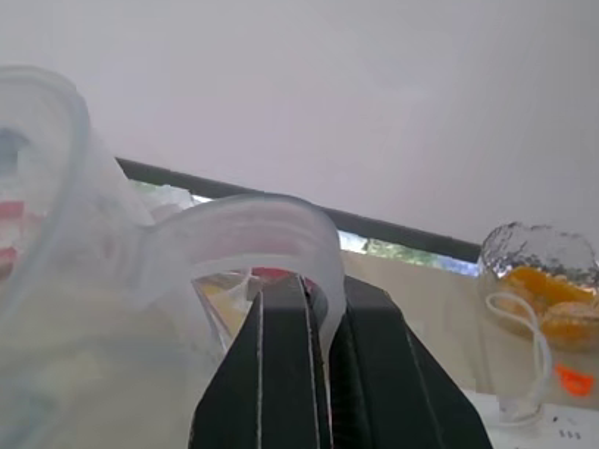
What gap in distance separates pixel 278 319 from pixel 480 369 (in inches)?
20.09

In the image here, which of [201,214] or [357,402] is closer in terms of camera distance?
[357,402]

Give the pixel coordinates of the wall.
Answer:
(235, 27)

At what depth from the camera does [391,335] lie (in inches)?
2.92

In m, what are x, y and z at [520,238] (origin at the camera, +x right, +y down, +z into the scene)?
(0.238, 0.016, 0.648)

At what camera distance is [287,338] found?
0.238 ft

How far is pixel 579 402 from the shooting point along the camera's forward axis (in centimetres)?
50.4

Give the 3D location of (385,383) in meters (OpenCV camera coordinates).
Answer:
(0.010, 0.018, 0.066)

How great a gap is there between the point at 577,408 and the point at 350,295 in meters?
0.478

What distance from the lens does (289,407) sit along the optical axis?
62 mm

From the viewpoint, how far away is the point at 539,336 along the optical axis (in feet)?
1.804

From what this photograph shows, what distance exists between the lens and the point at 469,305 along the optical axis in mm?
634

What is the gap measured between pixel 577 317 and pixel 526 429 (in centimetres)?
14.8

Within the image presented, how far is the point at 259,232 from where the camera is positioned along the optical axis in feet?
0.309

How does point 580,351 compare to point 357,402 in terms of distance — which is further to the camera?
point 580,351

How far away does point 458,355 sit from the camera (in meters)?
0.556

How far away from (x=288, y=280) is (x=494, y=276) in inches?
22.71
